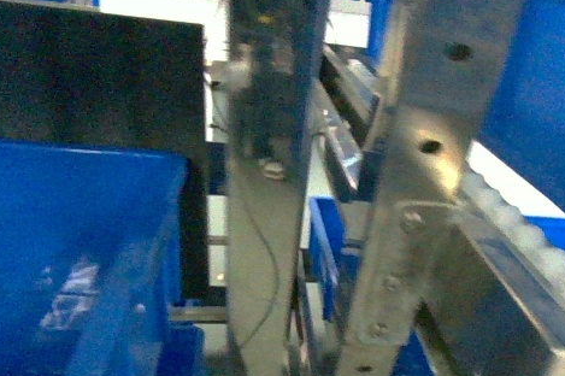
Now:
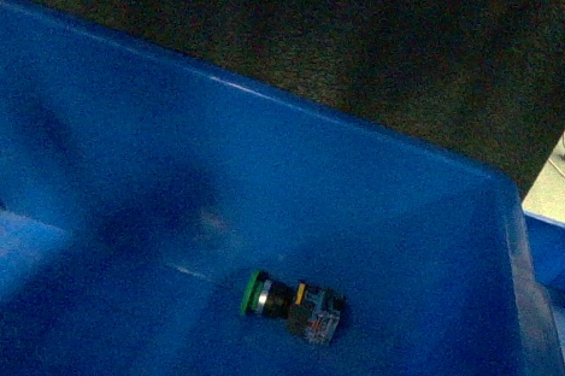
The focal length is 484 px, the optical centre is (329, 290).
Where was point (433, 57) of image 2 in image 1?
[93, 90]
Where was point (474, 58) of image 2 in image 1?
[118, 85]
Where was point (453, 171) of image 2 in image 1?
[136, 159]
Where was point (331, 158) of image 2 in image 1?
[53, 172]
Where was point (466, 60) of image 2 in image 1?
[115, 87]
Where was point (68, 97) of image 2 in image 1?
out of view
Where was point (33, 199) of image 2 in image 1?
out of view
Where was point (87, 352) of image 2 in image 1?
out of view
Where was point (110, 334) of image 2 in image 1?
out of view
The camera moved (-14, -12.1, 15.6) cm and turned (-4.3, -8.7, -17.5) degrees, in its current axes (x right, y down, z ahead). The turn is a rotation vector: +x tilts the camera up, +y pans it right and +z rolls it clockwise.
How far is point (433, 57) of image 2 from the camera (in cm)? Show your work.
Match in image 1: (93, 90)
Lens distortion: small
Corrected for the turn = (93, 90) rotated by (4.3, 8.7, 17.5) degrees = (244, 7)
Parallax in x = 244 - 433 = -189 px
Pixels from centre = 244 - 329 = -85 px
Depth = (focal length * move right - pixels from centre * move ahead) / parallax = (484 * (-14) - (-85) * 15.6) / (-189) = (-6776 - (-1326)) / (-189) = -5450 / (-189) = 28.8 cm
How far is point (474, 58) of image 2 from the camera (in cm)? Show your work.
Match in image 1: (118, 85)
Lens distortion: small
Corrected for the turn = (118, 85) rotated by (4.3, 8.7, 17.5) degrees = (268, 8)
Parallax in x = 268 - 474 = -206 px
Pixels from centre = 268 - 329 = -61 px
Depth = (focal length * move right - pixels from centre * move ahead) / parallax = (484 * (-14) - (-61) * 15.6) / (-206) = (-6776 - (-951.6)) / (-206) = -5824.4 / (-206) = 28.3 cm
